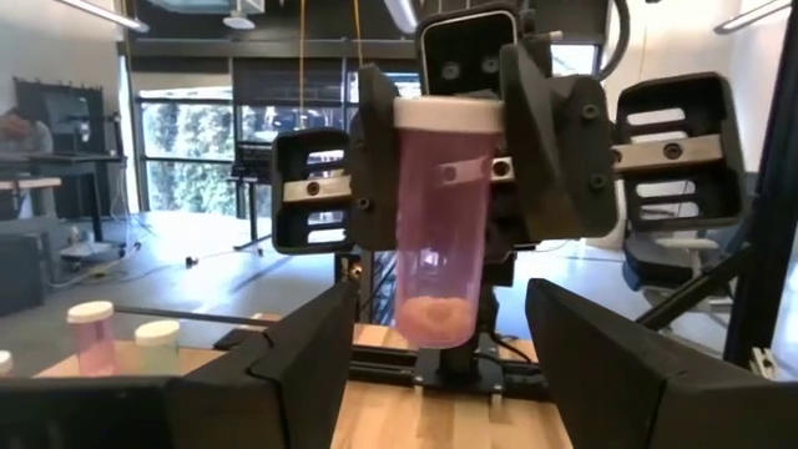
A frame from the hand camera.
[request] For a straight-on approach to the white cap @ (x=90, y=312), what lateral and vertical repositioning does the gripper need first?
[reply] left: 24.9 cm, then down: 10.9 cm
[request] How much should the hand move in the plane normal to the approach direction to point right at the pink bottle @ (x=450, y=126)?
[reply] right: 0.0 cm, then up: 4.6 cm
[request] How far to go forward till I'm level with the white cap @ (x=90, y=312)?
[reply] about 16.7 cm
